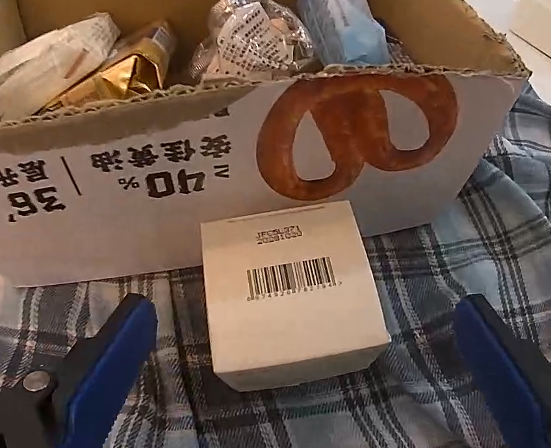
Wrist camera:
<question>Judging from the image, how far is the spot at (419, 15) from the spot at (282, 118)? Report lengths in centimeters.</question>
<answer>11.0 centimeters</answer>
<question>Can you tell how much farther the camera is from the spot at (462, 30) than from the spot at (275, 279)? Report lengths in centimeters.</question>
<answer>2.2 centimeters</answer>
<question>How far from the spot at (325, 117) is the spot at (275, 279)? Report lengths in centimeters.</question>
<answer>4.9 centimeters</answer>
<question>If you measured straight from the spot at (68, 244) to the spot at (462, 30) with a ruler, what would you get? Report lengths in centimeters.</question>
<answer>17.6 centimeters</answer>
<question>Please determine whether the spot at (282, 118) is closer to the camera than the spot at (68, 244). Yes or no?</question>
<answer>Yes</answer>
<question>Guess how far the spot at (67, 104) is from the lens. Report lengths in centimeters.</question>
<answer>13.3 centimeters</answer>
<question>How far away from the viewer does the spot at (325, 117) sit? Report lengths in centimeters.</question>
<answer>11.0 centimeters</answer>
